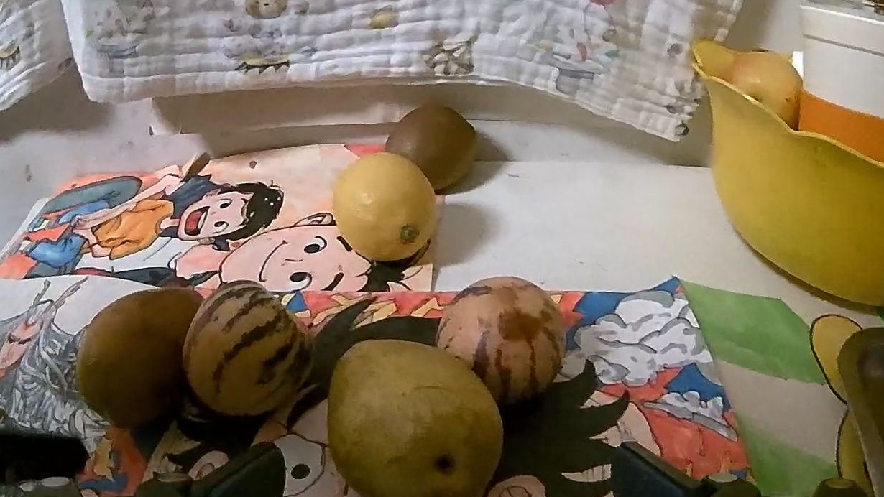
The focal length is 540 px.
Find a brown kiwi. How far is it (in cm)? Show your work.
Position in the image: (435, 136)
Endpoints: (403, 117), (469, 169)
Span in pixels = √((469 − 403)² + (169 − 117)²) = 84 px
Physical span ≈ 5.5 cm
Depth = focal length × physical span ÷ span in pixels = 540 × 5.5 ÷ 84 = 35.4 cm
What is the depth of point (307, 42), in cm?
30.8
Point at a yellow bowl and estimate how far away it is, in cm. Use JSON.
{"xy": [867, 230], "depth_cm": 18.6}
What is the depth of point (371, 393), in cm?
15.1
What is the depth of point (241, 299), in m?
0.18
